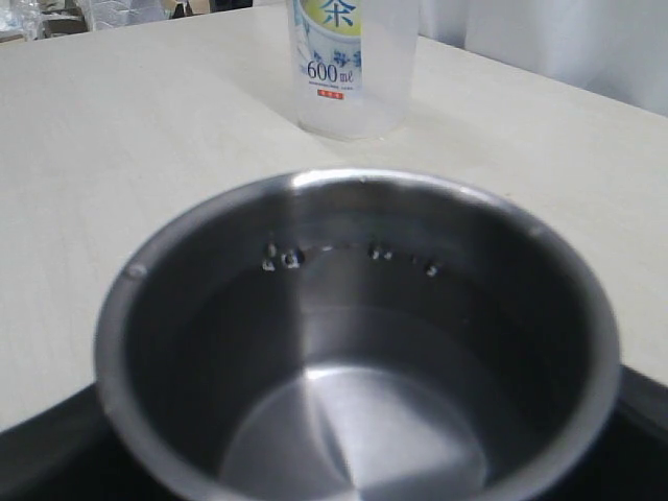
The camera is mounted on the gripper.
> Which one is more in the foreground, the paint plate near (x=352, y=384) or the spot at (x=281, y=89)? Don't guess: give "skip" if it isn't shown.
skip
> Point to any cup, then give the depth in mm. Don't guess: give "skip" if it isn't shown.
(x=355, y=419), 117 mm
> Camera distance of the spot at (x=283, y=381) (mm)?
around 123 mm
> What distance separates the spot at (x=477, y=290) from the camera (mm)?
around 109 mm
